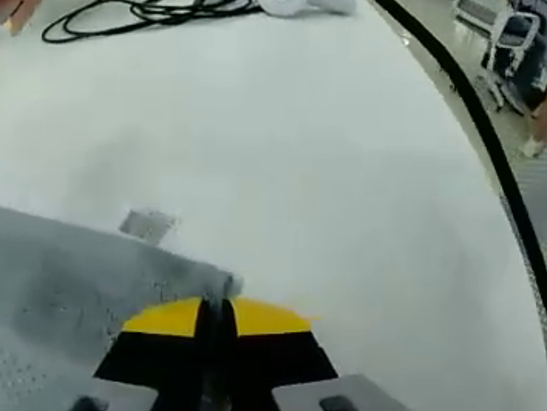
how about the table located at [255, 147], is it farther than 46 centimetres from the camera Answer: no
What depth does the camera see the spot at pixel [42, 175] at? Answer in a sentence. Answer: It's 16 centimetres away.
How much more depth does the spot at pixel [295, 27] have than the spot at pixel [241, 328]? Tell me briefly. Answer: by 24 centimetres
Estimate how far from the lens the spot at pixel [44, 291] is. Tell me briefly. Answer: Depth: 12 centimetres.
